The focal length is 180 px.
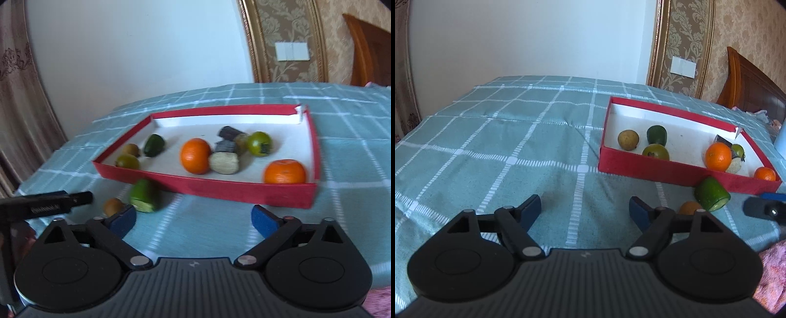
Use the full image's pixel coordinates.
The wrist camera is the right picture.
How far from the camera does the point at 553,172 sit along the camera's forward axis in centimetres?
20.0

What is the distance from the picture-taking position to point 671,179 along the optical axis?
192mm

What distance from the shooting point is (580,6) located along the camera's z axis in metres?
0.611

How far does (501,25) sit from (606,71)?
0.551m

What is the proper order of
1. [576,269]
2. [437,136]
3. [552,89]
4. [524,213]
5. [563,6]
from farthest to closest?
[563,6]
[552,89]
[437,136]
[524,213]
[576,269]

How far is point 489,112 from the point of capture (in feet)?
1.049

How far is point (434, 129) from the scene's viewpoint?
25.7 cm

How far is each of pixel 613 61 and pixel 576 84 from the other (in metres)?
0.402

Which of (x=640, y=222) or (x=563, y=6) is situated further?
(x=563, y=6)

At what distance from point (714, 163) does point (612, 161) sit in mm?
146

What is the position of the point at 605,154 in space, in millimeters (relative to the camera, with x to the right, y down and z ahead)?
(21, 0, 190)

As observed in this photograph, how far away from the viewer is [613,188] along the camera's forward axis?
0.188m

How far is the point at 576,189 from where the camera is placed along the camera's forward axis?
18.2 centimetres

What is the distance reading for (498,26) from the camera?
23.14 inches

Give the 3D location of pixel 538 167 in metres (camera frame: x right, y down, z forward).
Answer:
(-0.053, 0.015, 0.204)

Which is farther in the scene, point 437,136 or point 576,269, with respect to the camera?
point 437,136

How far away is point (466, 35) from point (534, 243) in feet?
3.050
